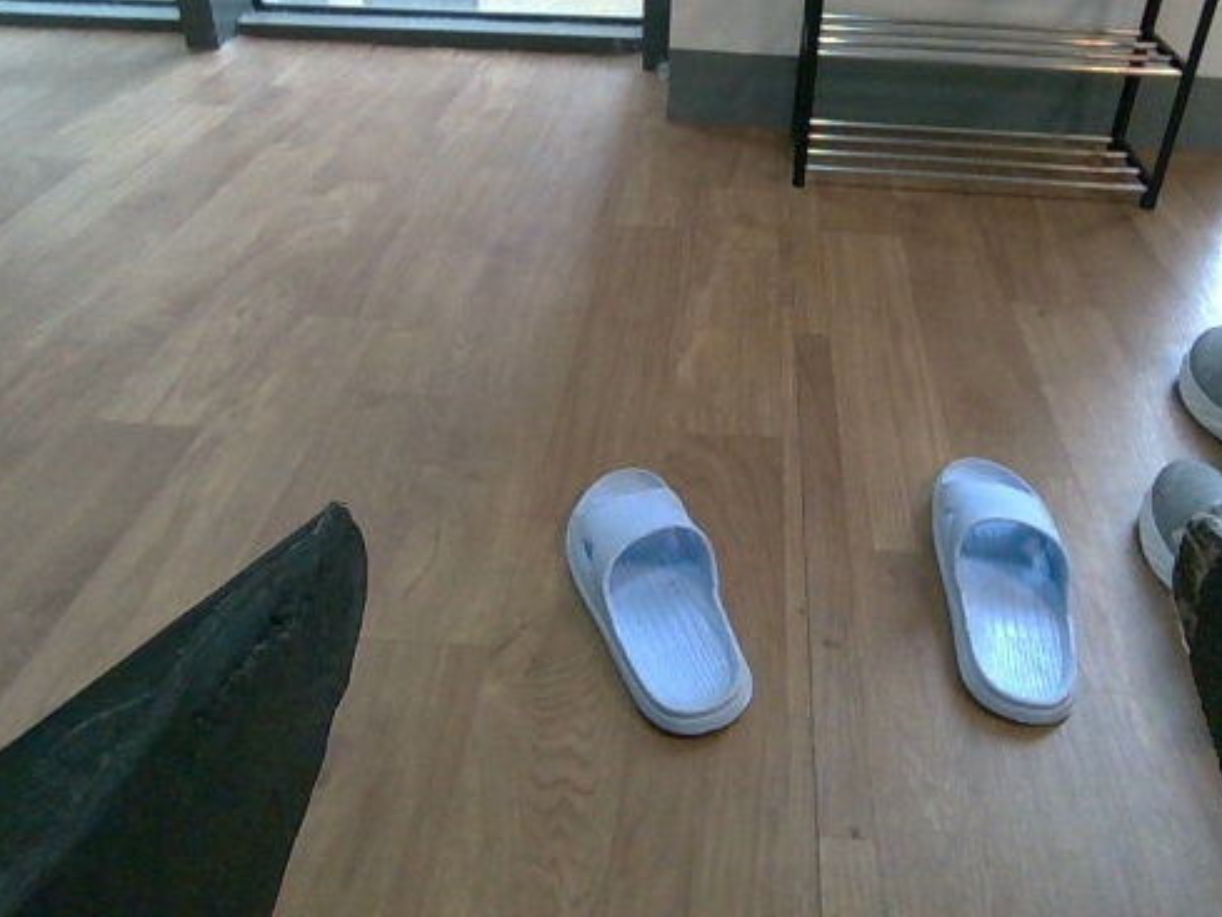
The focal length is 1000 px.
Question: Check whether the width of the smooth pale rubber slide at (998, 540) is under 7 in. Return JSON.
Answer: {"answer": true}

